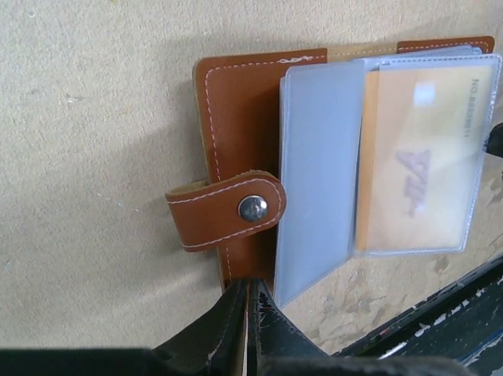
What's the gold card's width? (in mm) Tell me briefly.
57 mm, roughly.

How far into the scene is the card holder at 238,87, counting from the camera? (in mm) Tell me briefly.
120 mm.

Between the gold card at 425,116 and the card holder at 238,87, what's the distance? (in mm) Tell me briefly.
~86 mm

Next: overall length of the gold card. (in mm) Tell me briefly.
It comes to about 85 mm.

